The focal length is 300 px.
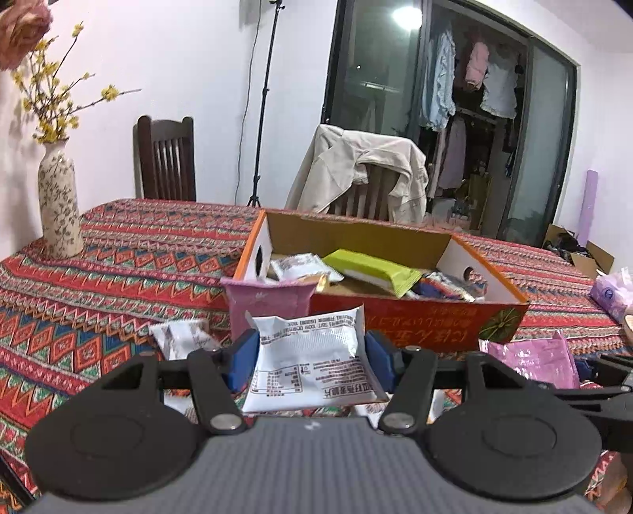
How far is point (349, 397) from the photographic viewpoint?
0.431ft

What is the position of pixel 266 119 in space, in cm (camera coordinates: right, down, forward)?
(-29.7, -90.4, 168.9)

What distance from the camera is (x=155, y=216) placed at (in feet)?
1.909

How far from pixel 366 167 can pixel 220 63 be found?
36.23 inches

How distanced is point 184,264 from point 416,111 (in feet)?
6.669

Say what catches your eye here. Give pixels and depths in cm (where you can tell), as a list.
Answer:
- flowered vase (59, 206)
- white snack packet (311, 360): 14.2 cm
- beige jacket (356, 169): 120.6 cm

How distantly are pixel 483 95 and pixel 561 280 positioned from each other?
9.037 feet

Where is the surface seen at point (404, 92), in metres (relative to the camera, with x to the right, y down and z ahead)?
(0.671, -1.257, 1.843)

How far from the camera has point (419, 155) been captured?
3.865 feet

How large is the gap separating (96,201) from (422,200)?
123.5 cm

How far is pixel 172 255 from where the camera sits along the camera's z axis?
42.3 cm

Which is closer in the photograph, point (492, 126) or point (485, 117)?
point (485, 117)

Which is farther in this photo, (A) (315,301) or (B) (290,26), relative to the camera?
(B) (290,26)

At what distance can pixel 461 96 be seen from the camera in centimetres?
251.6

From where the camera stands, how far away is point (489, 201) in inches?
134.72

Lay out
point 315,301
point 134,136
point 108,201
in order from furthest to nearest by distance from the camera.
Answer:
point 134,136, point 108,201, point 315,301

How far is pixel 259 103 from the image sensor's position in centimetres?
162.2

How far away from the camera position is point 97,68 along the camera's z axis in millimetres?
441
